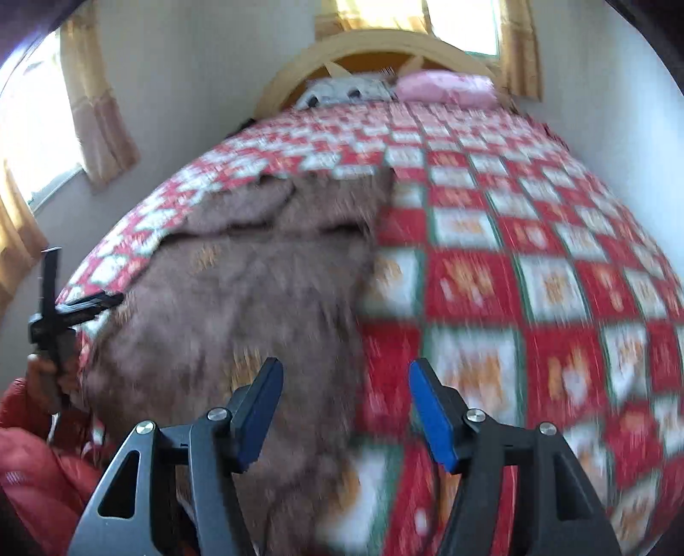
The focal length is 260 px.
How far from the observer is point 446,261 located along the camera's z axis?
25.2 cm

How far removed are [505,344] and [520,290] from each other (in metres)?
0.069

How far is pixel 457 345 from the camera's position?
0.191 meters

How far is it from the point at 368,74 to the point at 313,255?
1.676m

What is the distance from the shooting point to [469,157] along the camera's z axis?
0.487 meters

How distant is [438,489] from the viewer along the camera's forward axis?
0.126m

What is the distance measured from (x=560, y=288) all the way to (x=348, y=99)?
5.008 feet

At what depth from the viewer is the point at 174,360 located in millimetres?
225

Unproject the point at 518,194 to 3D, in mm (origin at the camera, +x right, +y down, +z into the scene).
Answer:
(302, -173, 361)

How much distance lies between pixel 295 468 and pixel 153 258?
1.392 ft

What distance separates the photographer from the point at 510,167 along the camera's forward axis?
1.457 feet

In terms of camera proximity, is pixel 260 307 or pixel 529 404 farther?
pixel 260 307

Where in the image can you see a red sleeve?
(29, 462)

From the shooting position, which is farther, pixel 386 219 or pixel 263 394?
pixel 386 219

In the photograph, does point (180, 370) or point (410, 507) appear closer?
point (410, 507)

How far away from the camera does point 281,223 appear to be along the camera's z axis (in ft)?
1.189

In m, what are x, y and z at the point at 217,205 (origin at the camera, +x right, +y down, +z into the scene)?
(-0.250, -0.174, 0.453)

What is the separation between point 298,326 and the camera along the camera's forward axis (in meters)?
0.227
